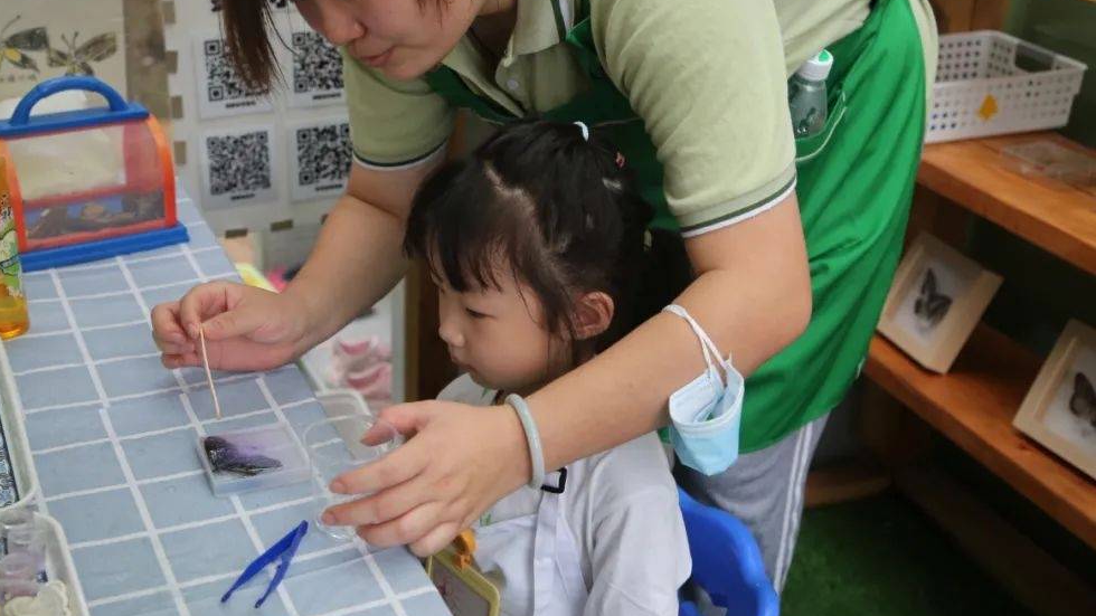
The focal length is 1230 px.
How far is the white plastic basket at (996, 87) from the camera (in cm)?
189.6
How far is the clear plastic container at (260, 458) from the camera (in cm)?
108.6
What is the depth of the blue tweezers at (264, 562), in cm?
95.9
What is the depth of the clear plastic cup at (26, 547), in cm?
92.8
